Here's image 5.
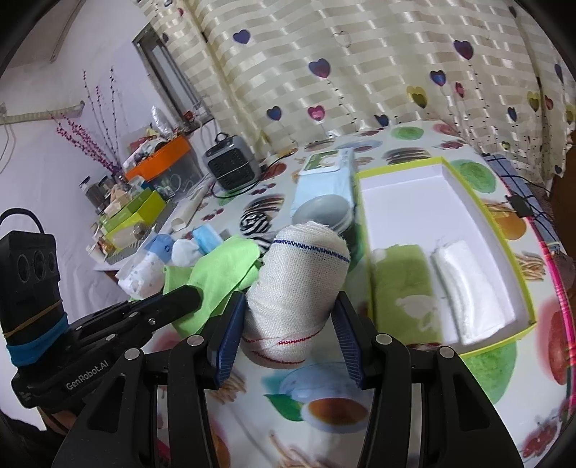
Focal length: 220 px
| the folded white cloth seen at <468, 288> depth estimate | 5.4 inches. |
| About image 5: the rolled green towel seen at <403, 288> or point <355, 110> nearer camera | The rolled green towel seen at <403, 288>. |
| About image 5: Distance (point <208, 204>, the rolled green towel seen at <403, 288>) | 21.5 inches. |
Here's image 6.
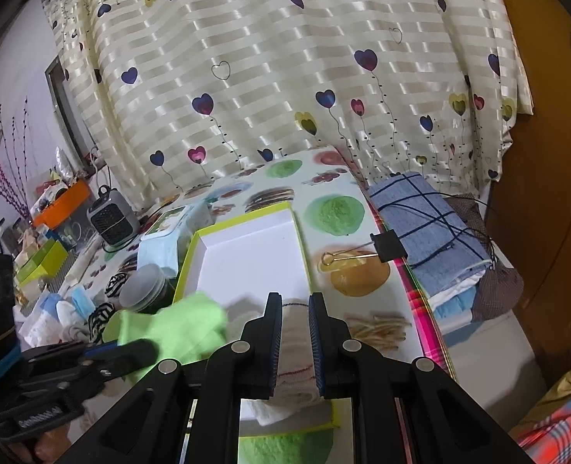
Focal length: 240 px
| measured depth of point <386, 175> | 25.8 inches. |
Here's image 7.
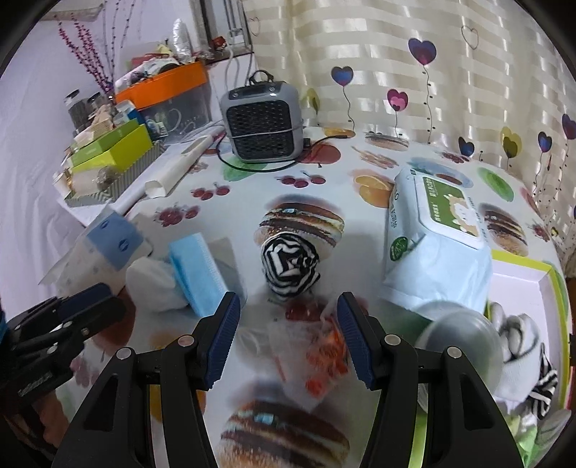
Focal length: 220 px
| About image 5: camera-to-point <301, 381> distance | 6.9 inches. |
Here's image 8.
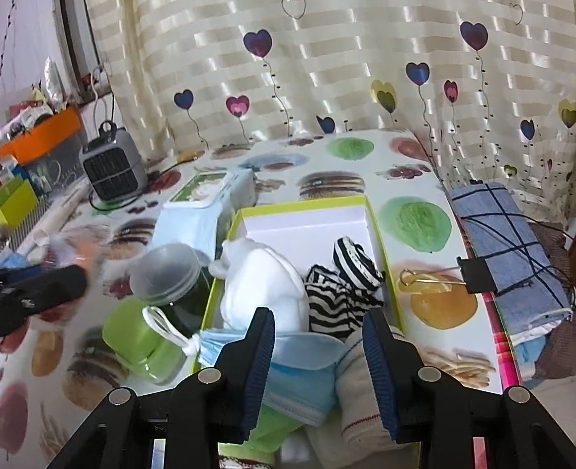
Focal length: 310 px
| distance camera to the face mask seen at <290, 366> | 6.2 inches. |
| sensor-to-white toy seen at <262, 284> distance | 7.3 inches. |
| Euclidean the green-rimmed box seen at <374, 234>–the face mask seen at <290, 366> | 7.2 inches. |
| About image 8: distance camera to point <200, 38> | 20.9 inches. |
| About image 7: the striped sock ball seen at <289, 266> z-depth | 7.0 inches. |
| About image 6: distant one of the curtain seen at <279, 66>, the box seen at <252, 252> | The curtain. |
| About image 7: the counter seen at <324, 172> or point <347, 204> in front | Point <347, 204>. |
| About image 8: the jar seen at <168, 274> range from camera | 9.9 inches. |
